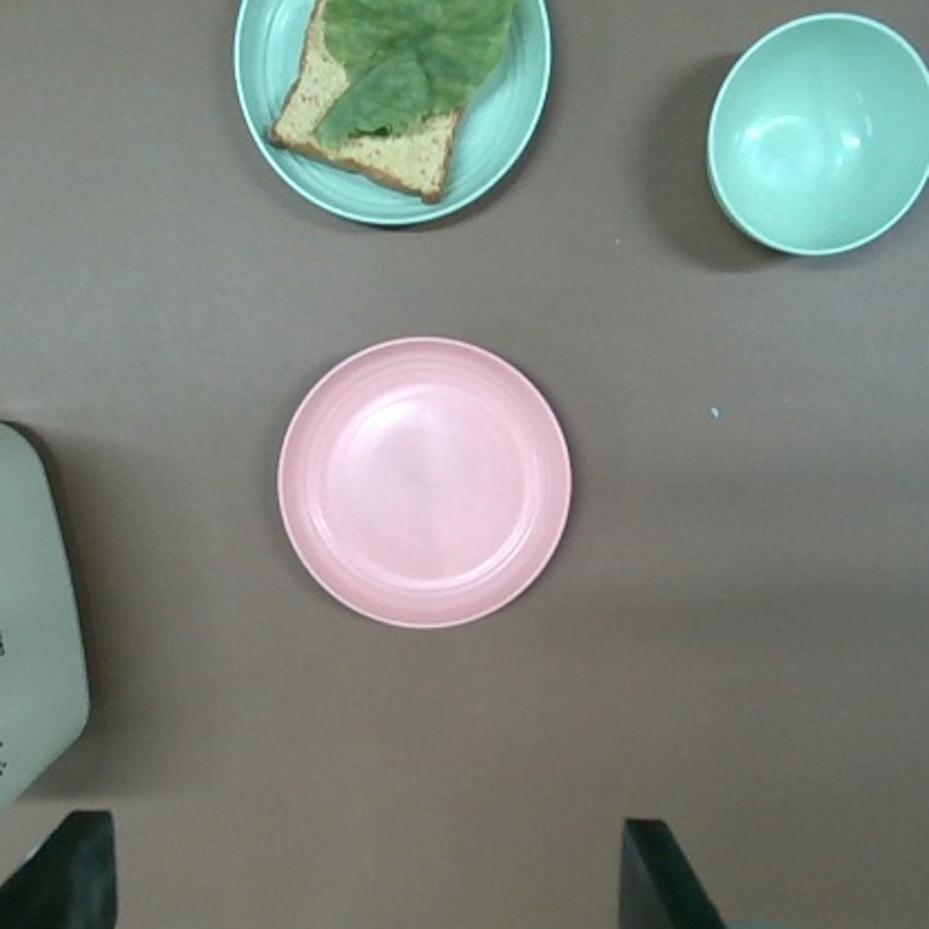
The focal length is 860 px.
> Sideways distance, fingertips to the pale pink plate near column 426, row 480?
Right 1.2cm.
> Give the along-axis distance from the fingertip plane to the pale pink plate.
44.2cm.
> Self-check: in my camera frame, up or down to aim at the pale pink plate?
Up.
